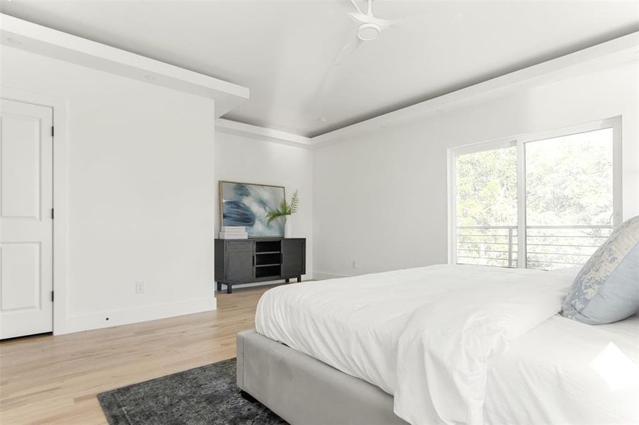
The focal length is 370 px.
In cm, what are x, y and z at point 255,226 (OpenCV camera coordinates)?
(-101, 22, 586)

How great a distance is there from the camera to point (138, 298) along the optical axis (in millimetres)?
3736

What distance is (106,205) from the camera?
3.56 m

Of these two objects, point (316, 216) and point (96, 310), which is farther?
point (316, 216)

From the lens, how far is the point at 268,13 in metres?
2.87

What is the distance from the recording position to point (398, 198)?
527 centimetres

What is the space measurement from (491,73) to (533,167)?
3.69 feet

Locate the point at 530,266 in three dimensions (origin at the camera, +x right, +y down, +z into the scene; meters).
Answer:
(2.30, 0.59, 4.00)

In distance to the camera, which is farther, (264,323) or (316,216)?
(316,216)

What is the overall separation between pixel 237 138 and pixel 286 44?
2.68 metres

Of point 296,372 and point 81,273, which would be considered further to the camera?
point 81,273

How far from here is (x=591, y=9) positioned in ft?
9.27

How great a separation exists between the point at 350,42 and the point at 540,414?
294 centimetres

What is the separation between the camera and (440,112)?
466 centimetres

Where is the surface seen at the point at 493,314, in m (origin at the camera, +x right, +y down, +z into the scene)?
(0.54, 0.32, 1.14)

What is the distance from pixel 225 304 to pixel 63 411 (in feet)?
8.54

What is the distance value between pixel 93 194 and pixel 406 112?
371 cm

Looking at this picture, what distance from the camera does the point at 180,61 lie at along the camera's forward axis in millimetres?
3705

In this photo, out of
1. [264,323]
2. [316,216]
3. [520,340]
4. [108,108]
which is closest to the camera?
[520,340]

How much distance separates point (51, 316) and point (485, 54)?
4.68 metres

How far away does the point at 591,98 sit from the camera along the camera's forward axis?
3523mm

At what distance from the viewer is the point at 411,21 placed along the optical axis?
296 cm

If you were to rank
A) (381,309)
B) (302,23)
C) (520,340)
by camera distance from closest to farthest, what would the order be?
1. (520,340)
2. (381,309)
3. (302,23)
